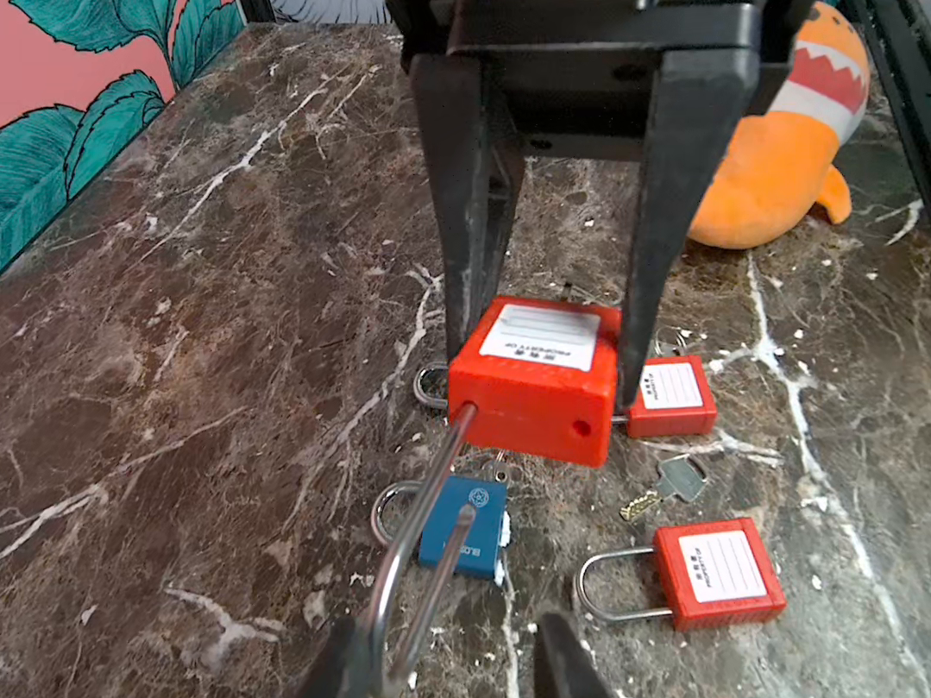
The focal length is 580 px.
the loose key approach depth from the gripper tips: 173 mm
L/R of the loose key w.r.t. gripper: right
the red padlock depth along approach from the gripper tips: 50 mm
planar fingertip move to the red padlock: right 21 mm, then up 12 mm
